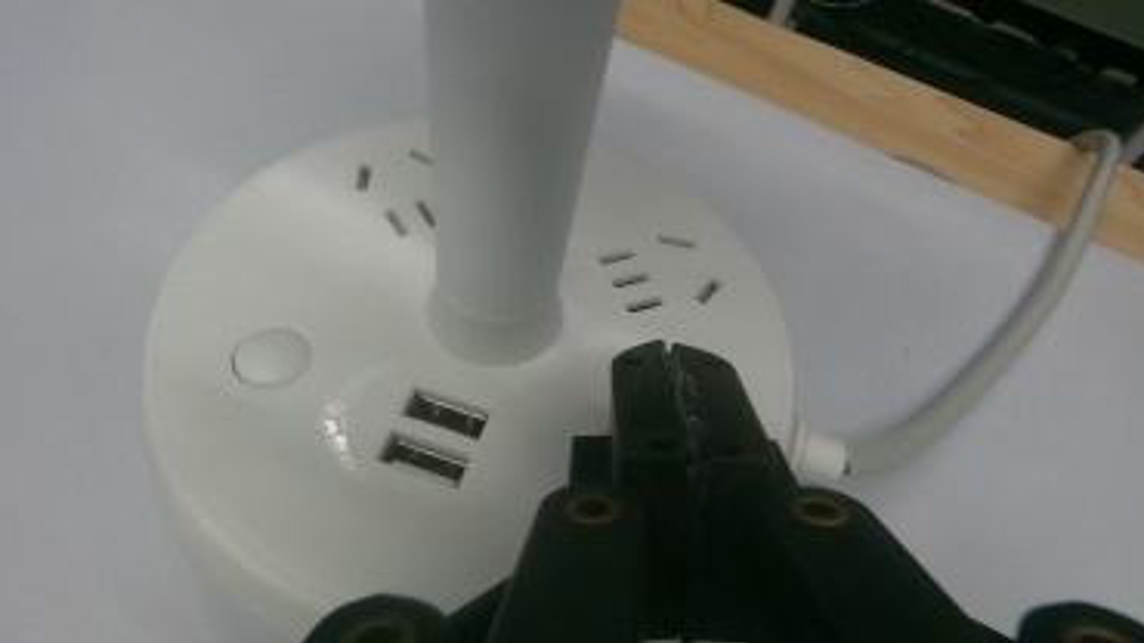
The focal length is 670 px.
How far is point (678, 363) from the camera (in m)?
0.097
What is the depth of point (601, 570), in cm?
6.3
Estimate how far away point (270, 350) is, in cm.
11.1
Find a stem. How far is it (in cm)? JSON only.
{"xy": [511, 153], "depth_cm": 8.5}
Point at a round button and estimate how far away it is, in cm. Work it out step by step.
Pixel: (270, 360)
Opposite edges: (233, 358), (310, 358)
Size in the image = 310 - 233 = 77 px
Actual size ≈ 1.2 cm
Distance from the camera = focal length × actual size / size in the image = 670 × 1.2 / 77 = 10.4 cm
